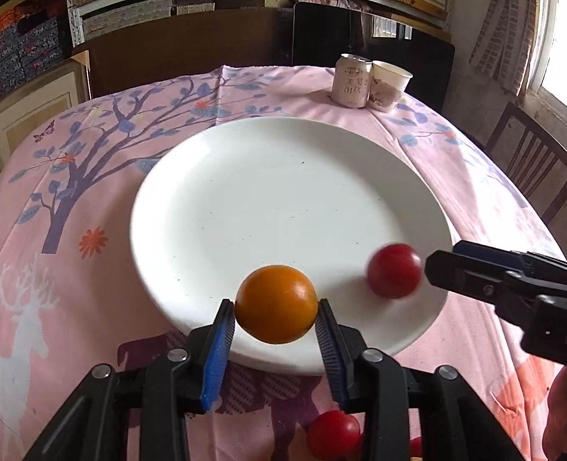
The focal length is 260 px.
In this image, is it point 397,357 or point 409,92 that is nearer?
point 397,357

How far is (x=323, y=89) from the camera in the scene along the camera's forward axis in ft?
1.45

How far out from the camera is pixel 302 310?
0.10 m

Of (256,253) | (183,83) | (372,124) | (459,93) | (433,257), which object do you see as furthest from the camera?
(459,93)

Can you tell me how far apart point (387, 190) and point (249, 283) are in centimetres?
19.3

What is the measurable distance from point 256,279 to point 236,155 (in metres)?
0.18

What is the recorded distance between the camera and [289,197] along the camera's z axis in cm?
23.2

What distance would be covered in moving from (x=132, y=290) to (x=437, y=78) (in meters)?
1.62

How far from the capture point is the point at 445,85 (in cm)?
110.8

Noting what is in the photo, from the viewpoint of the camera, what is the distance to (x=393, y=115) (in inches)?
15.87

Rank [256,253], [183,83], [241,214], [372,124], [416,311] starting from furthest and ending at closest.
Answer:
[183,83] → [372,124] → [241,214] → [256,253] → [416,311]

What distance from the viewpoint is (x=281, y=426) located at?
12.0 cm

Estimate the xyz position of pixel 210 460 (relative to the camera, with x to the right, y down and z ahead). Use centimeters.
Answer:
(-4.1, 13.2, 10.0)

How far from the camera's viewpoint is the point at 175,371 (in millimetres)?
65

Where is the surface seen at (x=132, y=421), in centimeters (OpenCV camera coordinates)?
(-9.3, 11.8, 10.7)

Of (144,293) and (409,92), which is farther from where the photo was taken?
(409,92)

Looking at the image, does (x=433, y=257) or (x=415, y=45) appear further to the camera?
(x=415, y=45)

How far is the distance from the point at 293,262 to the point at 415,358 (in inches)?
4.61

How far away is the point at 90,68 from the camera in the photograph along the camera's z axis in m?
0.69

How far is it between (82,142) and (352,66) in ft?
1.45

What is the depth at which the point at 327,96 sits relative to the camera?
42.3 cm

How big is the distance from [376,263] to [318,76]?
49.1 cm

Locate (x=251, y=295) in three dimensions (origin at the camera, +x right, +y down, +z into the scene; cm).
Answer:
(-1.3, 2.7, 10.5)
